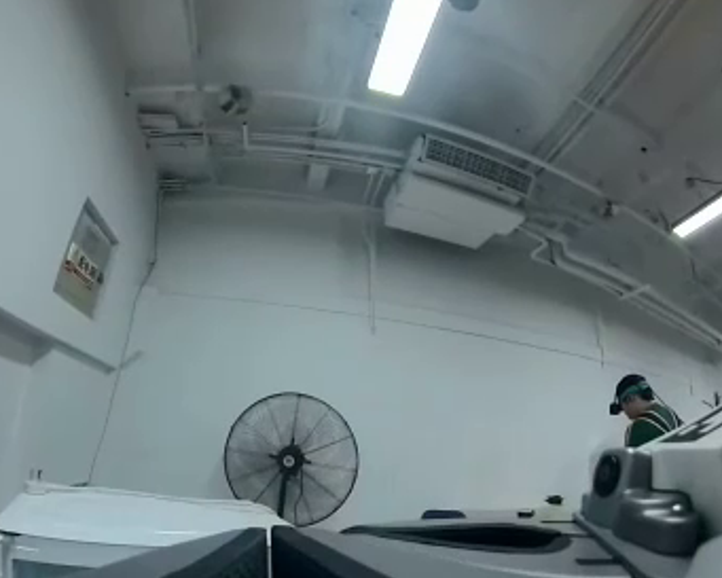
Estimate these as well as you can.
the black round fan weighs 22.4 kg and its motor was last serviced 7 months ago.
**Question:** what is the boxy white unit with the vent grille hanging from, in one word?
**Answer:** ceiling

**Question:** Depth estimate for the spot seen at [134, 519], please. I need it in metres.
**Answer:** 0.27

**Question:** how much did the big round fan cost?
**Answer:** can't tell from the photo

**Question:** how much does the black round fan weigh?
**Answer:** the black round fan weighs 22.4 kg.

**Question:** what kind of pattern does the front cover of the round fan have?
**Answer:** it has a wire grille with thin black lines running around and out from the center.

